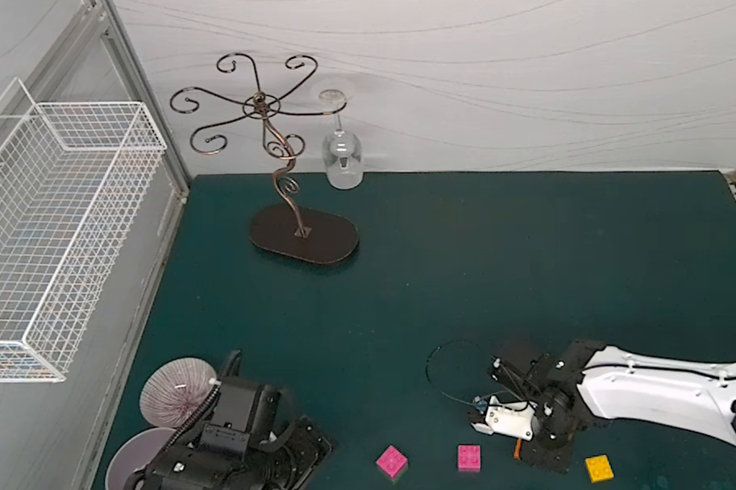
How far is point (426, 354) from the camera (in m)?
0.776
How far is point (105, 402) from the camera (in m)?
0.973
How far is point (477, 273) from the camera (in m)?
1.095
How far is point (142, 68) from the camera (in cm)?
105.6
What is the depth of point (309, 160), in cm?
97.6
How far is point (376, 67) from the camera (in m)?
1.098
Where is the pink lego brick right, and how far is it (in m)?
(468, 457), 0.853 m
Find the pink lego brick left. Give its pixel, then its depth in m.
(392, 463), 0.825 m
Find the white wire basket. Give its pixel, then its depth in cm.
(0, 274), 69.2 cm
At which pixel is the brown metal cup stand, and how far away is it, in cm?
(290, 231), 111.6 cm
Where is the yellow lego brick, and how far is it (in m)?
(599, 467), 0.856 m
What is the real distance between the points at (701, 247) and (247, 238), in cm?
87.2
